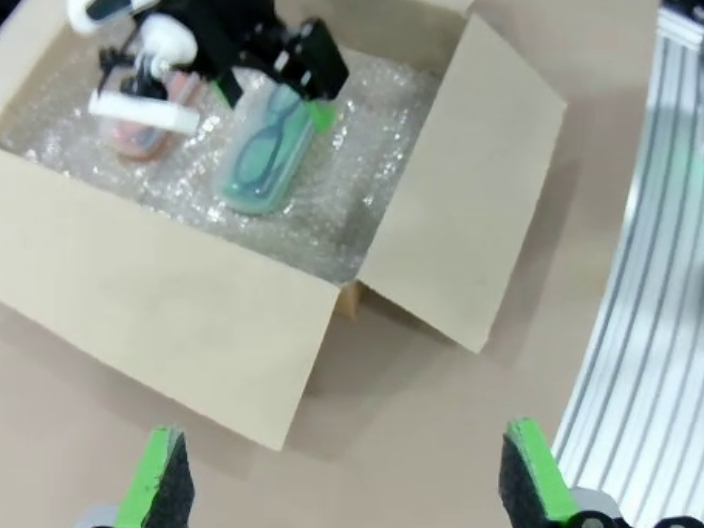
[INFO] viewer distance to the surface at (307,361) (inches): 14.6
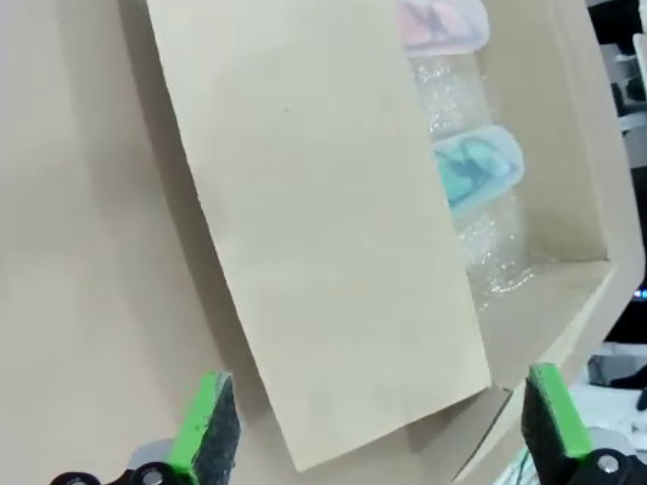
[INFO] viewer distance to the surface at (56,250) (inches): 9.5
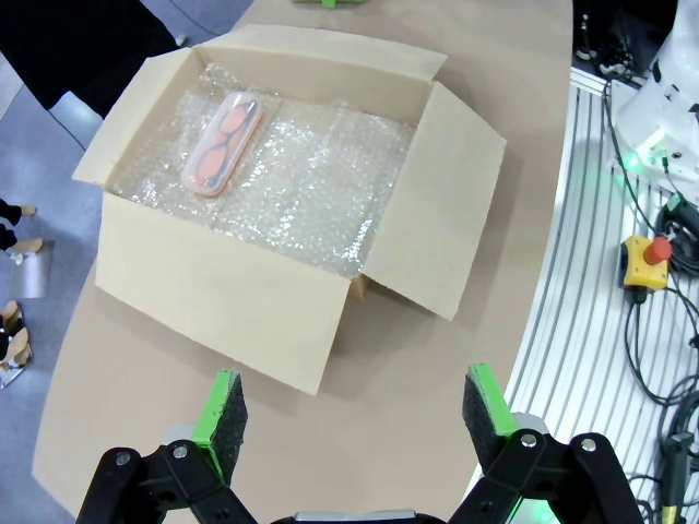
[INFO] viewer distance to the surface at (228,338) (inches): 16.1
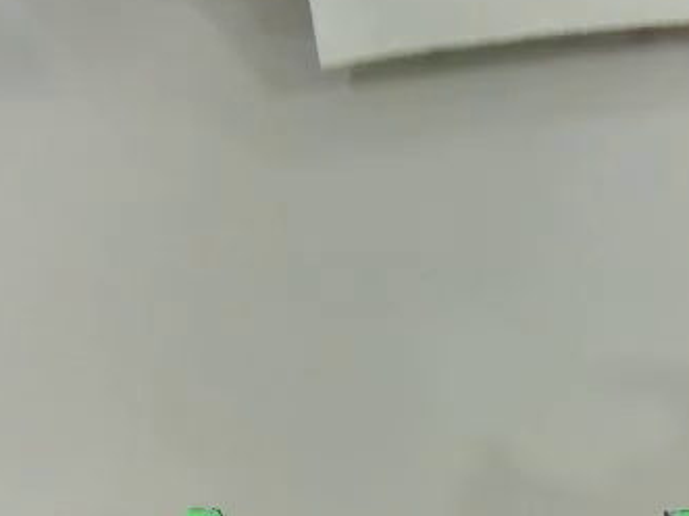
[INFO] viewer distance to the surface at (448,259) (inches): 13.7
